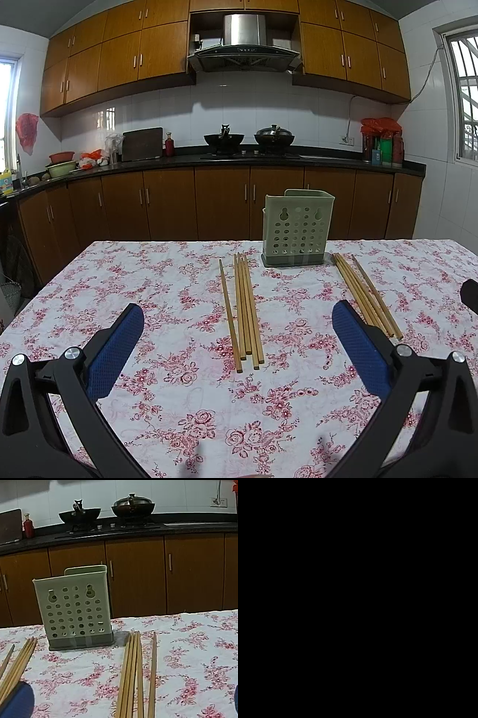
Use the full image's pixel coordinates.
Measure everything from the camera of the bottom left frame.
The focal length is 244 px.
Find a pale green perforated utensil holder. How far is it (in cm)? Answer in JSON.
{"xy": [77, 609], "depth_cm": 43.4}
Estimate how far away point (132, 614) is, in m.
1.70
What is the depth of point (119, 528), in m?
1.63
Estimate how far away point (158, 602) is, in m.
1.68
